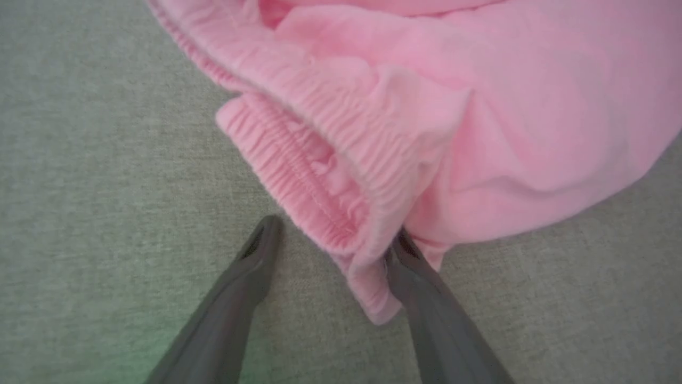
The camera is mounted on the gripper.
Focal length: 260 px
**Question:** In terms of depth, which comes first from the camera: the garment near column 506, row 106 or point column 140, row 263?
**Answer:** point column 140, row 263

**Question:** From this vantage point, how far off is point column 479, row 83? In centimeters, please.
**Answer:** about 10.9 cm

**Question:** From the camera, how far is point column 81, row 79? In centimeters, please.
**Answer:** about 10.6 cm

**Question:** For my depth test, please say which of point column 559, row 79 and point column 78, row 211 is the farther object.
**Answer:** point column 559, row 79

